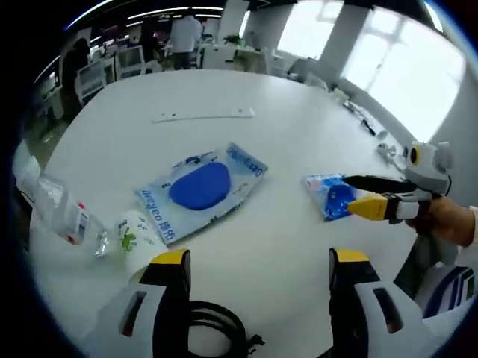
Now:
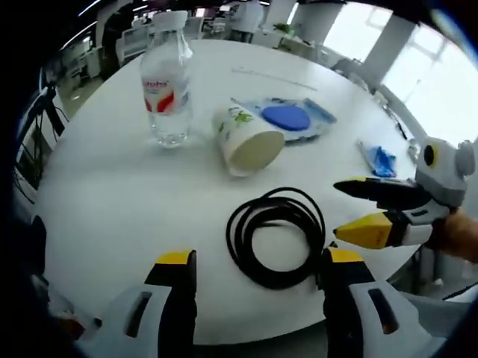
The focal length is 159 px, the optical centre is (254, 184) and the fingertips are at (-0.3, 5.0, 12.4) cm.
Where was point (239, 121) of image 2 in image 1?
[124, 248]
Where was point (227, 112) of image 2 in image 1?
[118, 229]
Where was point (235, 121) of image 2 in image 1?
[122, 247]
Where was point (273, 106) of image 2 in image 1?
[185, 174]
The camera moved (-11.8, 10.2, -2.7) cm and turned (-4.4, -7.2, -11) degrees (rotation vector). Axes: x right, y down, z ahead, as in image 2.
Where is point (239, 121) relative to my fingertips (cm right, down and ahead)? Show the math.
Same point in image 1: (124, 248)
Lens distortion: too large to triangulate
Depth ≈ 16.5 cm
Right of the camera ≈ -1.7 cm
Down from the camera ≈ -6.9 cm
From the fingertips = (right, down, depth) - fingertips = (-1.7, -6.9, 16.5) - (-0.3, 5.0, 12.4) = (-1.4, -11.9, 4.1) cm
If I closed now, would that point be between the fingertips? no
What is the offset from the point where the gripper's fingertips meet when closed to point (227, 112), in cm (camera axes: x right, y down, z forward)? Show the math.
Same point in image 1: (118, 229)
Lens distortion: too large to triangulate
Depth ≈ 17.8 cm
Right of the camera ≈ -3.3 cm
Down from the camera ≈ -8.8 cm
From the fingertips = (right, down, depth) - fingertips = (-3.3, -8.8, 17.8) - (-0.3, 5.0, 12.4) = (-3.0, -13.8, 5.4) cm
If I closed now, would that point be between the fingertips? no
